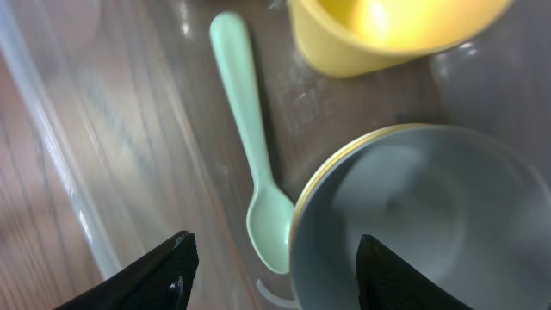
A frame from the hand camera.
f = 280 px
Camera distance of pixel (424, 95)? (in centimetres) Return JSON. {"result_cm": 17.9}
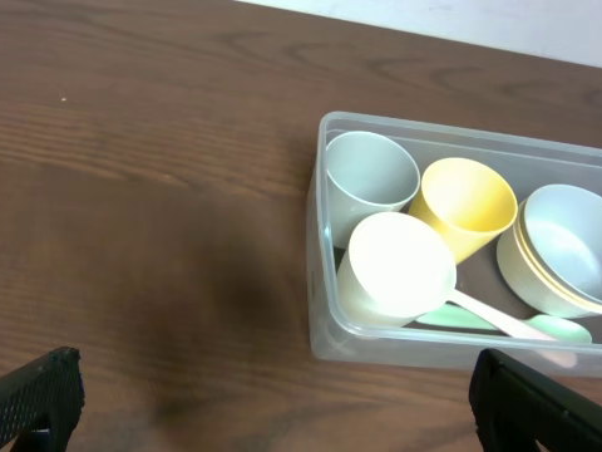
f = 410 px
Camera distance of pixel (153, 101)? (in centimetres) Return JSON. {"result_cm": 43.4}
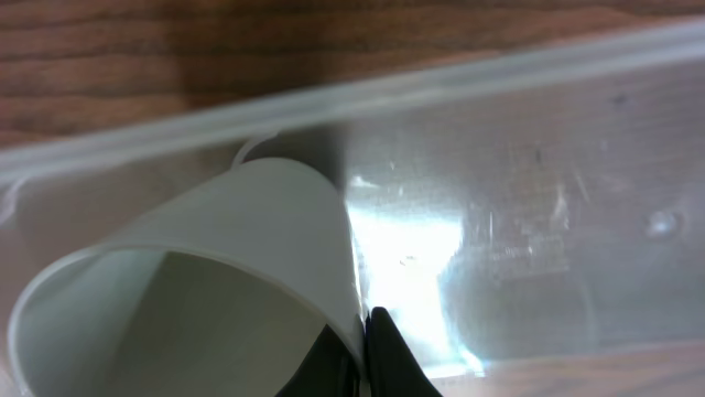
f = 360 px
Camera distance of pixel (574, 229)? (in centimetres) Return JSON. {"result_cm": 16.8}
